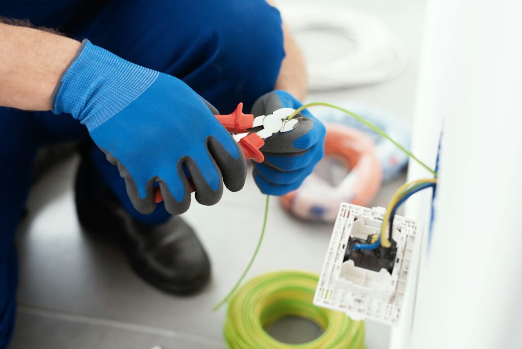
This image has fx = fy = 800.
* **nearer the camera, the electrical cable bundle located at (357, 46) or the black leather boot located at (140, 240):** the black leather boot
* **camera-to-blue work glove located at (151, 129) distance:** 0.83 m
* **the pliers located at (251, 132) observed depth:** 0.89 m
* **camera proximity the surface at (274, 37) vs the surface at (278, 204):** the surface at (274, 37)
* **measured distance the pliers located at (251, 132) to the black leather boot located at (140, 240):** 0.42 m
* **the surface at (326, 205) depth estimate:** 1.31 m
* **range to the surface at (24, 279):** 1.22 m
